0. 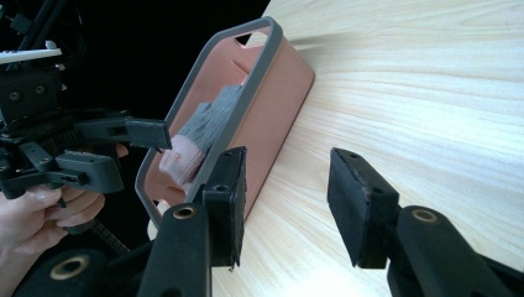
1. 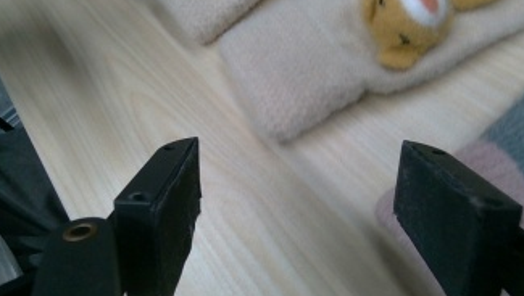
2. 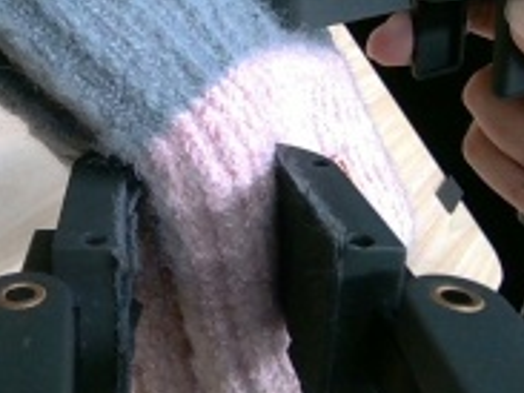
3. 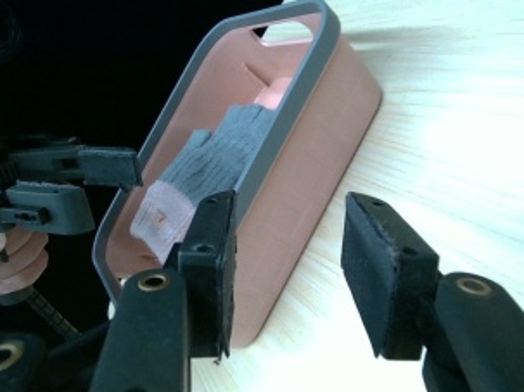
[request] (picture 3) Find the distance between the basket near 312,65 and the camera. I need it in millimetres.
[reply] Approximately 238 millimetres.
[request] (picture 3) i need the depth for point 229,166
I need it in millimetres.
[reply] Approximately 291 millimetres.
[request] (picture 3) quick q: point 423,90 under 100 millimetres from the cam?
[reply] No.
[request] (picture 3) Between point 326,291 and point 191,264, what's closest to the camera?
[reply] Point 191,264.
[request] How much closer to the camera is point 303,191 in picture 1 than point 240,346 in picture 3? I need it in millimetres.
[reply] 130 millimetres.
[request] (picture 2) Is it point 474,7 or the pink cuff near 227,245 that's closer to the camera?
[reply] The pink cuff near 227,245.
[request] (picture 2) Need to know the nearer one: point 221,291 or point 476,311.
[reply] Point 476,311.
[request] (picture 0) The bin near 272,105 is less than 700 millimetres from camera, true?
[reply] Yes.
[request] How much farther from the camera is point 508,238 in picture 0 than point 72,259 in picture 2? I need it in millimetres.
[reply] 85 millimetres.
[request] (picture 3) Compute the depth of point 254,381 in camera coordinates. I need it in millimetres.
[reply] Approximately 278 millimetres.
